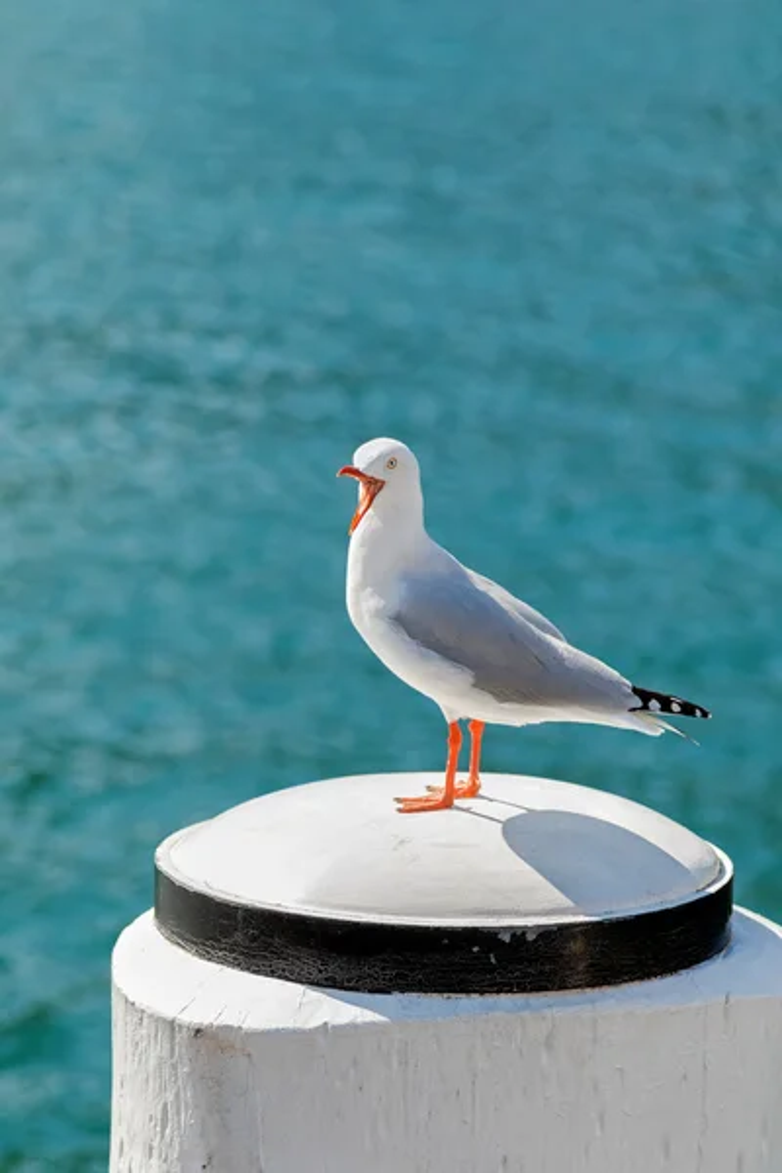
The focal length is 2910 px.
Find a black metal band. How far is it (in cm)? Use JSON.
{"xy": [444, 947], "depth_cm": 196.4}
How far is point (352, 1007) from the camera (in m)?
1.964
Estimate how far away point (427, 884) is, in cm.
199.6
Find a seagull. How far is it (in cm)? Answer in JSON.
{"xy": [470, 630], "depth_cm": 238.0}
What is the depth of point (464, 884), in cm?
199.8
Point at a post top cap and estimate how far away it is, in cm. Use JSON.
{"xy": [444, 888], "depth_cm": 199.5}
